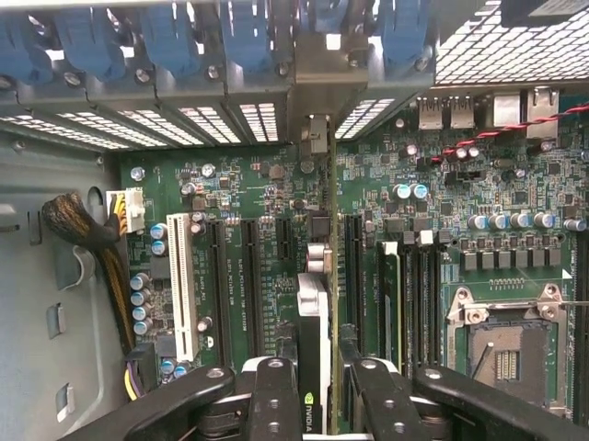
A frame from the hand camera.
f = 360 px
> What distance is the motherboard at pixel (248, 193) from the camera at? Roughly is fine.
216 millimetres
